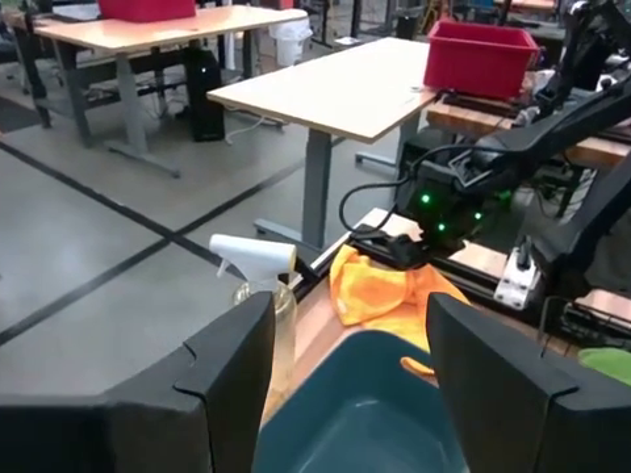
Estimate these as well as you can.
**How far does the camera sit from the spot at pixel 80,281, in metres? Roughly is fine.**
2.1 m

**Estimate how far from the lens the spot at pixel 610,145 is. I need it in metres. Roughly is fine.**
1.5 m

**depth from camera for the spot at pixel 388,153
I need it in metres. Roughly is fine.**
3.5 m

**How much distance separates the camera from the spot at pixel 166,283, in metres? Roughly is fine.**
2.1 m

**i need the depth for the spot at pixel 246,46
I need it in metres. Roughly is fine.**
3.9 m

